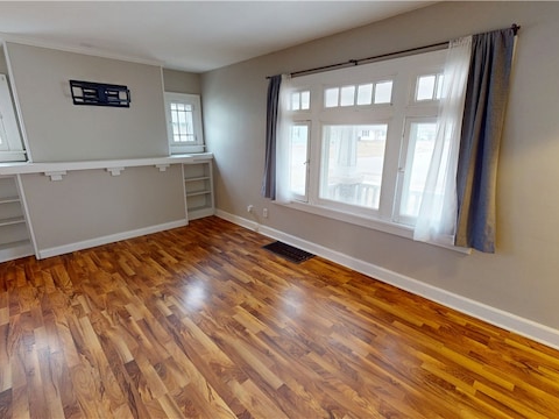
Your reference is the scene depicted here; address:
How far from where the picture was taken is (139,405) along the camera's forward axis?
1.48m

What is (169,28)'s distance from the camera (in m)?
2.56

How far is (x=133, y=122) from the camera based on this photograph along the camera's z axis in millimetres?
3668

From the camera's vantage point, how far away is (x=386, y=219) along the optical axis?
2.62 metres

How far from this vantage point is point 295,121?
3.26m

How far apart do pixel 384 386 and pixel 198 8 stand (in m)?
2.96

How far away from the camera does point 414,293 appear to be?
2.52 m

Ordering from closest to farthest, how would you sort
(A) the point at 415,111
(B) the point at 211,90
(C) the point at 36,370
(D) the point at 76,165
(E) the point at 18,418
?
1. (E) the point at 18,418
2. (C) the point at 36,370
3. (A) the point at 415,111
4. (D) the point at 76,165
5. (B) the point at 211,90

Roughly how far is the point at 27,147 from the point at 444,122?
413cm

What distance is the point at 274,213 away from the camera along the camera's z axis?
3832 mm

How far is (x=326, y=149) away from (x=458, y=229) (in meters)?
1.52

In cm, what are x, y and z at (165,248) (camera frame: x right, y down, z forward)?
(-147, 51, 352)

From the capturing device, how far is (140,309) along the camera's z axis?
2.29 m

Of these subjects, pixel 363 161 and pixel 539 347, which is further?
pixel 363 161

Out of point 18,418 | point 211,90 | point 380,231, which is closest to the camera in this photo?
point 18,418

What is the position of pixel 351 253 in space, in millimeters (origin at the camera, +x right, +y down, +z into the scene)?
(787, 477, 2991)

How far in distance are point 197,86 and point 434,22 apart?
362 centimetres

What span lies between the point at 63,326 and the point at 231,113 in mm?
3244

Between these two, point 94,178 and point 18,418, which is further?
point 94,178

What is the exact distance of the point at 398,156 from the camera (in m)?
2.43

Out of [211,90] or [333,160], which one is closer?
[333,160]

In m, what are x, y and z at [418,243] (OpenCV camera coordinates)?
(1.25, 0.31, 2.45)

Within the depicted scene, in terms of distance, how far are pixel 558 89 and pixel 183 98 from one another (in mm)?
4418
